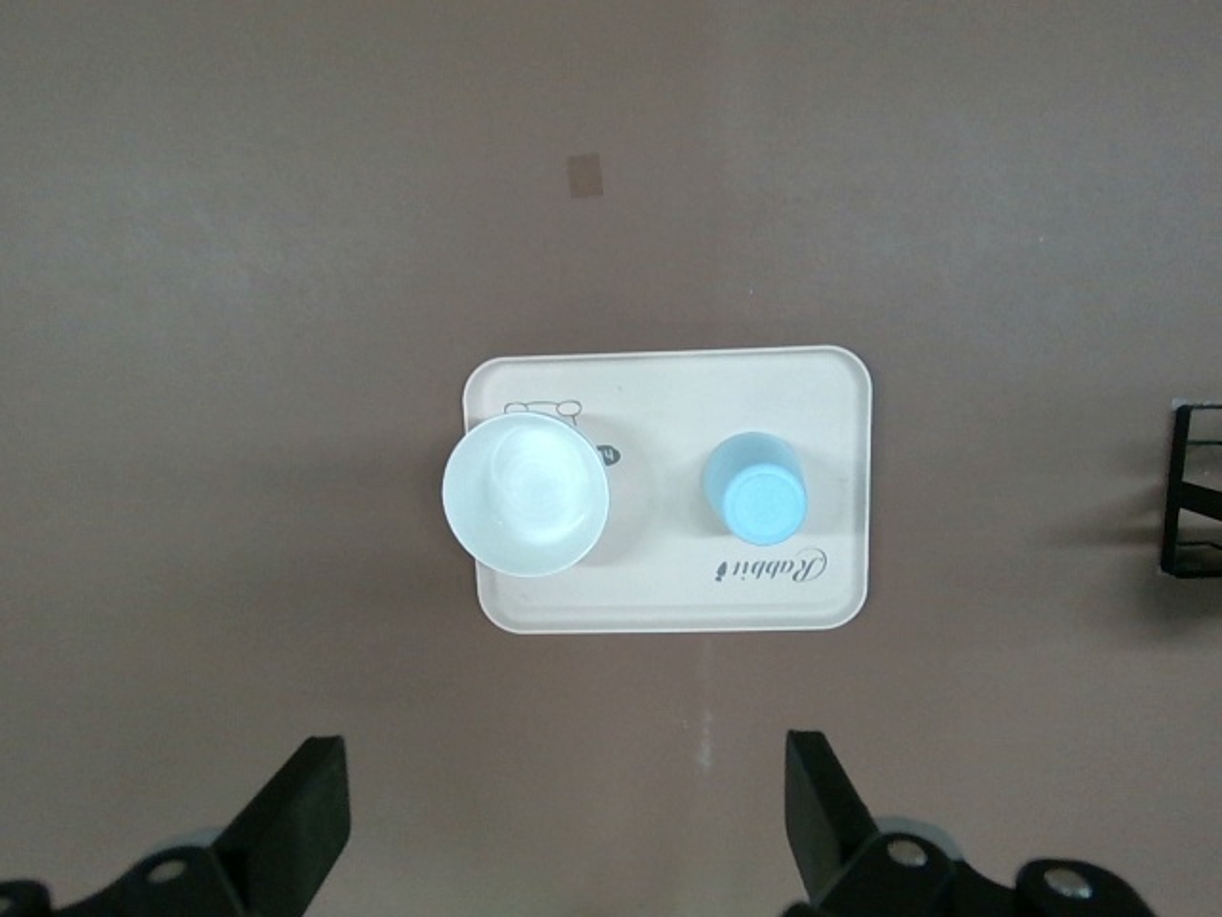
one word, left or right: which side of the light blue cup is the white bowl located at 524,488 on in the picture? left
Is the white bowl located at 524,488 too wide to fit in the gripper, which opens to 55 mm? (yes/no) yes
